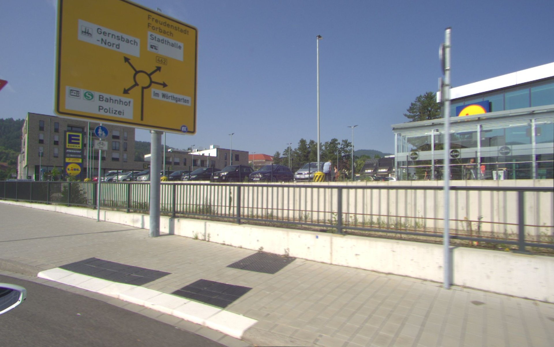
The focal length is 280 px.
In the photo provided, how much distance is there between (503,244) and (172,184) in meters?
20.5

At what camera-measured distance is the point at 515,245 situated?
8.32 metres

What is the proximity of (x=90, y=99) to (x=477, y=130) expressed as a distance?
15.1 metres

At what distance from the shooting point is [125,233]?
741 centimetres

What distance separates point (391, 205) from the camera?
13.0 meters

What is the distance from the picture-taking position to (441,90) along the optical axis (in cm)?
367

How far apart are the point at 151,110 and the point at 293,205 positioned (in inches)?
408

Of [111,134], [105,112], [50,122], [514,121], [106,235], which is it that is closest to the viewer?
[105,112]

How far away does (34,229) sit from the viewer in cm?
791

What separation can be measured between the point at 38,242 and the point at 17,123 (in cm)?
280

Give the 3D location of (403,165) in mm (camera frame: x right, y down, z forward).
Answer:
(5663, -557, 12740)

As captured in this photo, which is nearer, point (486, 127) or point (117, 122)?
point (117, 122)

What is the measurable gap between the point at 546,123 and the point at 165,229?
50.0 feet

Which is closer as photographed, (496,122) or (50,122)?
(496,122)

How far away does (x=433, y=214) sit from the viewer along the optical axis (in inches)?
468

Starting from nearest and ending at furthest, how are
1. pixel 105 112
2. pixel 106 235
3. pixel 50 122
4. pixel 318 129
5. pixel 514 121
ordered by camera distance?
pixel 105 112, pixel 106 235, pixel 514 121, pixel 318 129, pixel 50 122

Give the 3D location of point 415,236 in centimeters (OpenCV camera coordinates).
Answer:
(486, 194, 1000)

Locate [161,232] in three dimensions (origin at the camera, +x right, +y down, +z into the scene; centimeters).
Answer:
(-314, 138, 767)

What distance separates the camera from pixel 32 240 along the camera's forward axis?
6481 mm

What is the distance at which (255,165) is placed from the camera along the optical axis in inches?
698

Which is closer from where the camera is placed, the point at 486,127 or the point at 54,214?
the point at 54,214

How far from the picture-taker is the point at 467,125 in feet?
38.6

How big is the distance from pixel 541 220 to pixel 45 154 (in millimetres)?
90790
